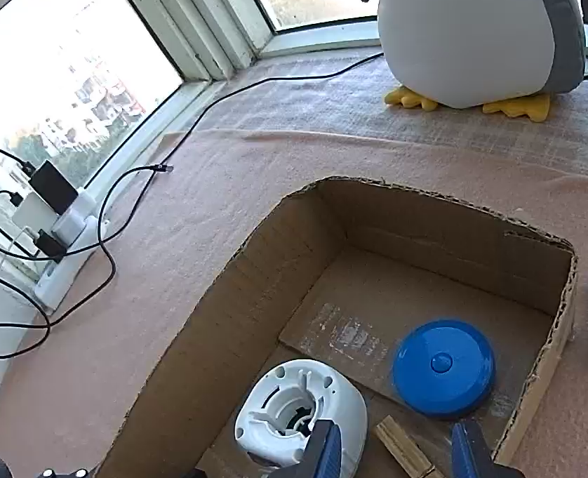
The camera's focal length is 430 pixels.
> distance from camera to the cardboard box seen at (450, 227) in cm? Number only.
20.8
> how far away is pixel (198, 417) from the camera in this shot
Report lengths in cm. Number only.
24.3
> Which sits in front relative to the camera, the round blue disc seen at (443, 367) or pixel (119, 326)?
round blue disc seen at (443, 367)
> depth of pixel (196, 283)
Report lengths in cm. Number only.
35.9
> Give me the depth of the wooden clothespin seen at (418, 469). Report lengths in cm. Number only.
16.6
> What is the distance between the camera and pixel (173, 253) in cm? Number only.
40.8
